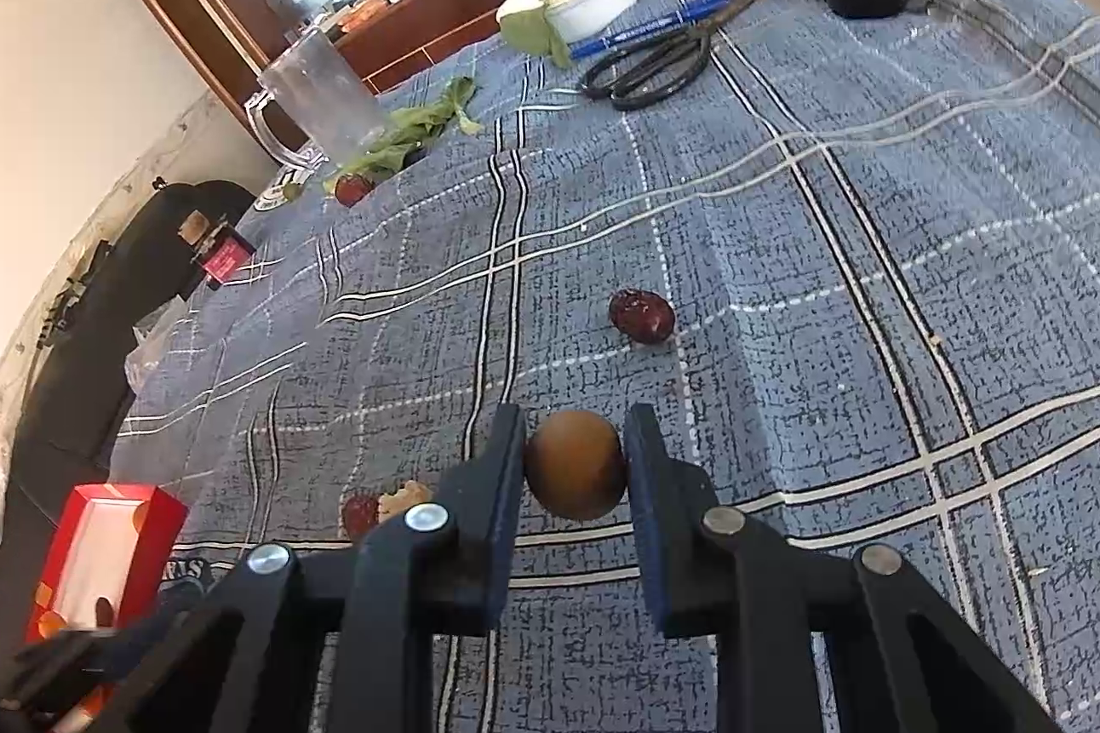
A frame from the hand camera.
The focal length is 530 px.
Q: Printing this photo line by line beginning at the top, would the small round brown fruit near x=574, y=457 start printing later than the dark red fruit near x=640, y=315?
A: yes
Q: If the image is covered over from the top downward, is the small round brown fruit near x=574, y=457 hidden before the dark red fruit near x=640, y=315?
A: no
